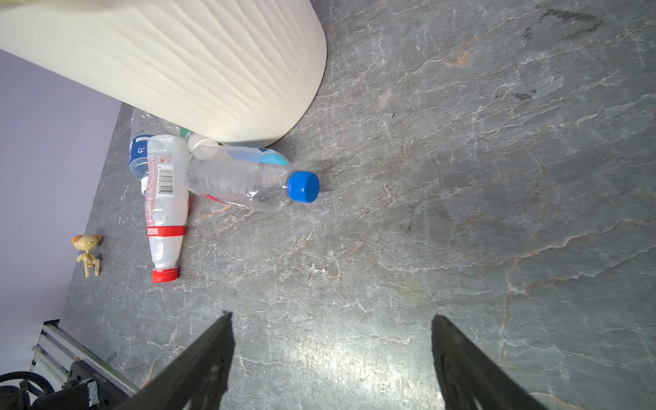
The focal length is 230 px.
Moving the barcode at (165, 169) over to the blue cap at (304, 180) requires a horizontal shift in the frame to the right.
the depth move for the red cap at (162, 275) to reach the blue cap at (304, 180), relative to the camera, is closer
The gripper backs away from the red cap at (162, 275) by moving to the right.
Toward the blue cap at (304, 180), the red cap at (162, 275) must move in the image in this vertical direction: up.
Direction to move the gripper sideways, toward the blue-labelled bottle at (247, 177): left.
Pushing the barcode to the blue cap at (304, 180) moves it, in depth from the camera, closer
Pushing the barcode to the blue-labelled bottle moves it, in depth from the camera, closer
